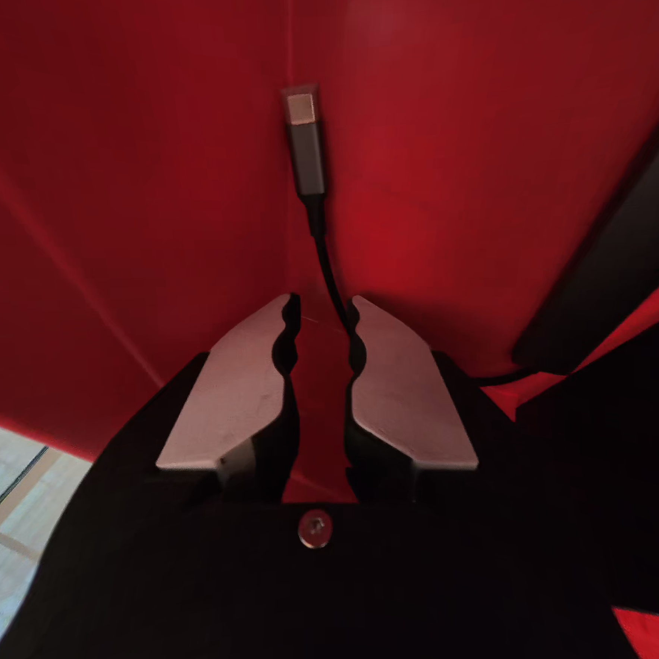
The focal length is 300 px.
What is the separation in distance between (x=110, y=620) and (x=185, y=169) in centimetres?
7.7

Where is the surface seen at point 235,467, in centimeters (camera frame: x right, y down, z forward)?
(-2.0, 3.0, 6.6)

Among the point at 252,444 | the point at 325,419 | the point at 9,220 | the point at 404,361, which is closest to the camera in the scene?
the point at 9,220

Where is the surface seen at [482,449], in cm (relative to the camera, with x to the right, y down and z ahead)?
(3.3, 2.6, 6.7)

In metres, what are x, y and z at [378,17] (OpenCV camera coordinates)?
(0.011, -0.073, 0.067)

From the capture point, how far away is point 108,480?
0.061 m

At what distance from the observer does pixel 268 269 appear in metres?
0.123

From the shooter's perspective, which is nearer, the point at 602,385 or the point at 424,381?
the point at 424,381

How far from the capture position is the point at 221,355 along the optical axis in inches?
3.64

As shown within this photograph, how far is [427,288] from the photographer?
12.2cm

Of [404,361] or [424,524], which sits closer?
[424,524]

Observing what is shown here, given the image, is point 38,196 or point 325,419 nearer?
point 38,196

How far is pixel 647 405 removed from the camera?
0.300 feet

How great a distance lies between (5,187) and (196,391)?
55mm

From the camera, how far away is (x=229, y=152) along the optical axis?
0.239ft

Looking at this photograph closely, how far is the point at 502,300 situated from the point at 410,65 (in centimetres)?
8.3

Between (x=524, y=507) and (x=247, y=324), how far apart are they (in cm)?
8.8

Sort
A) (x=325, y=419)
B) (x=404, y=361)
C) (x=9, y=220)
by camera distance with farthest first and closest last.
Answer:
1. (x=325, y=419)
2. (x=404, y=361)
3. (x=9, y=220)

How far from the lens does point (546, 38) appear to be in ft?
0.204

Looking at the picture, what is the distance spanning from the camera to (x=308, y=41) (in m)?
0.074

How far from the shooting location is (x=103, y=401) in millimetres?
75

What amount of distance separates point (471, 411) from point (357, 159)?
80mm
